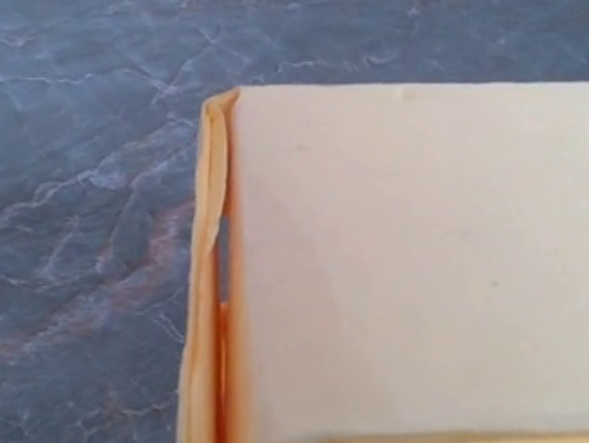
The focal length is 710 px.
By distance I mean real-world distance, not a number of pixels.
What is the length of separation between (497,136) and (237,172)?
2.5 centimetres

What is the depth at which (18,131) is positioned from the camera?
8.10 inches

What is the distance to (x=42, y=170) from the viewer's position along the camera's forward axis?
0.197 meters

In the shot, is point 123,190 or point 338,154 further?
point 123,190

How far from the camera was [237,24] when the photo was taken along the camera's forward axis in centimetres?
26.9

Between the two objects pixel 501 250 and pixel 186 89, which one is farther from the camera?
pixel 186 89

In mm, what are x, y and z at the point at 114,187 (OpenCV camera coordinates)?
(-51, -10, 200)

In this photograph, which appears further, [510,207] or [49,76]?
[49,76]

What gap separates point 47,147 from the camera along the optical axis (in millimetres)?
204

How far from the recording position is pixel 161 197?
0.202 meters

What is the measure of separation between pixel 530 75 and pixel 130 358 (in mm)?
204

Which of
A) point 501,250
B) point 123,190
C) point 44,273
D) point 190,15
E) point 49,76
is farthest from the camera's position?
point 190,15

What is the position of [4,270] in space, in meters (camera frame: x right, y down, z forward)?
(-0.073, 0.012, 0.172)

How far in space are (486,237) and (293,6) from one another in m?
0.240

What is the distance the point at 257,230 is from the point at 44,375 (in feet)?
0.372

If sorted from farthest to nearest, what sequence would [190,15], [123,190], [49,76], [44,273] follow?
[190,15], [49,76], [123,190], [44,273]

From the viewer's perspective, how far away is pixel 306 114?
0.069 metres

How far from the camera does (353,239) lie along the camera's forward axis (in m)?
0.062

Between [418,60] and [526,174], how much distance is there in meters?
0.221

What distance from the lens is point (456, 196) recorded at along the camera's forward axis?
66 millimetres

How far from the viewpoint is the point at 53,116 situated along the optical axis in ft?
0.698

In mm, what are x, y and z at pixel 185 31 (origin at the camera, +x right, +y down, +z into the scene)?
(-40, -69, 259)
